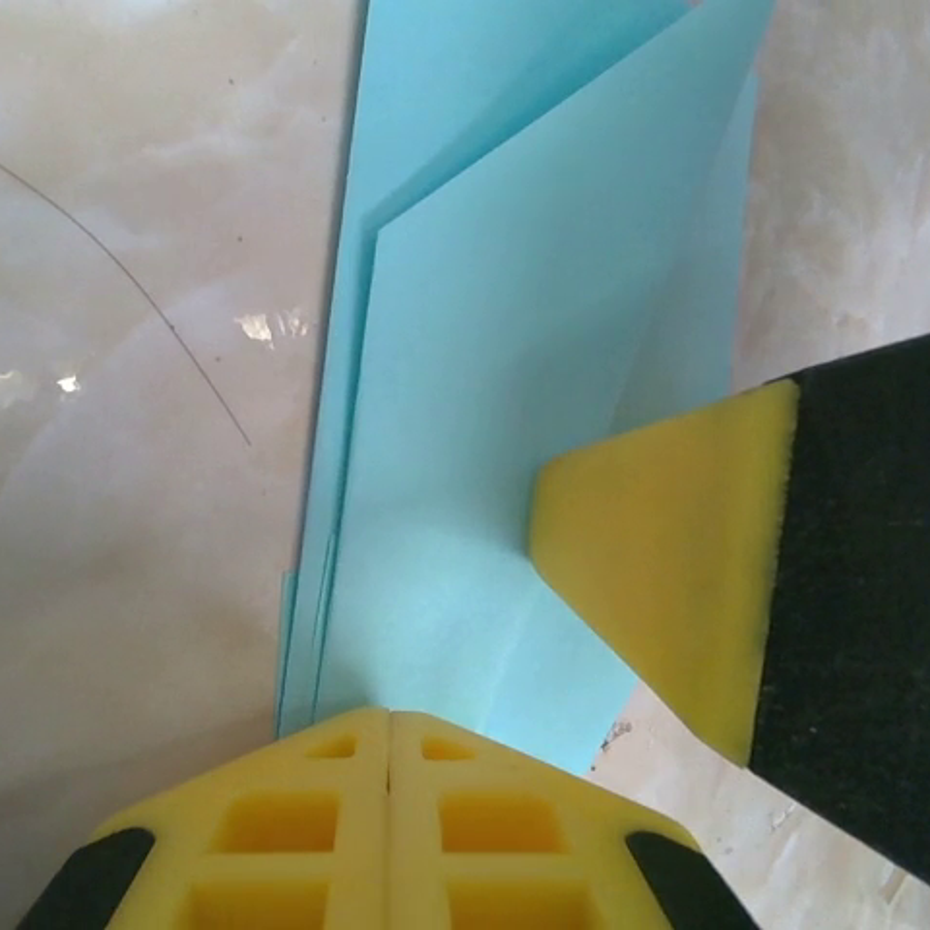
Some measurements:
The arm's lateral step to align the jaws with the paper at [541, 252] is 0.022 metres to the right.
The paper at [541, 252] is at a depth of 0.112 metres.
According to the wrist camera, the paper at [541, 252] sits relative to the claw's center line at 0.052 metres up.
